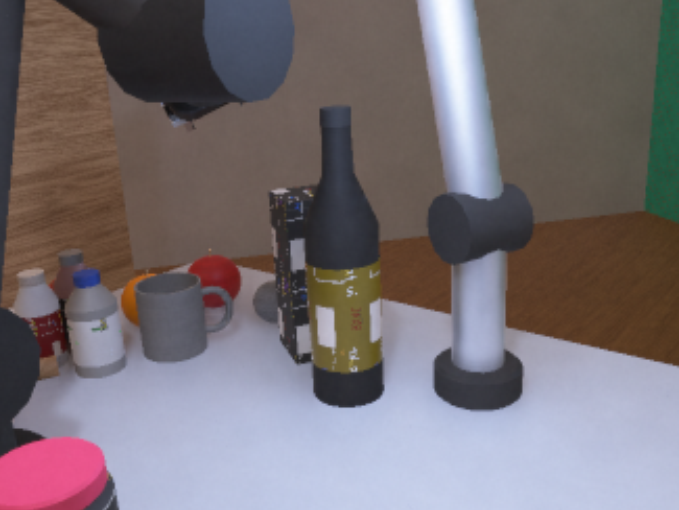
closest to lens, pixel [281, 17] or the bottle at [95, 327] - Pixel [281, 17]
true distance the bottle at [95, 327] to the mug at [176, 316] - 3.7 inches
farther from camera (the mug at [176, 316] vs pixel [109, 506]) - The mug at [176, 316]
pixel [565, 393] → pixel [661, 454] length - 4.8 inches
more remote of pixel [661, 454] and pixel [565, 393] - Pixel [565, 393]
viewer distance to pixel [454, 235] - 26.3 inches
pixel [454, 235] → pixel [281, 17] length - 10.2 inches
